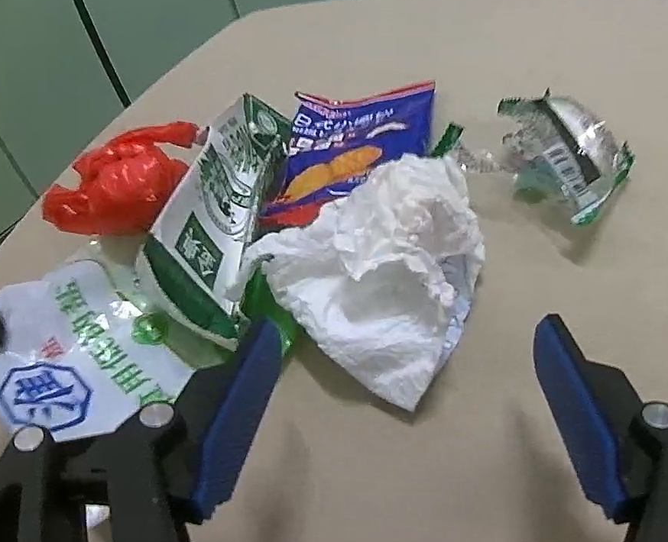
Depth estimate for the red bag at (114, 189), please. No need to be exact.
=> 8 inches
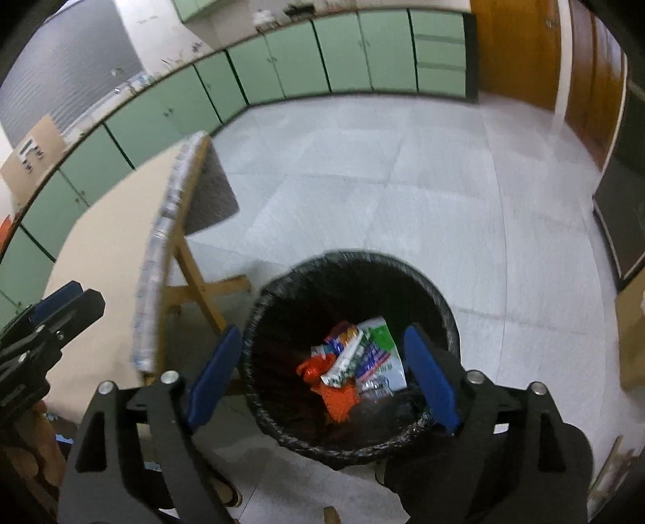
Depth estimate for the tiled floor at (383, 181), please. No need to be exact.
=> 38 inches
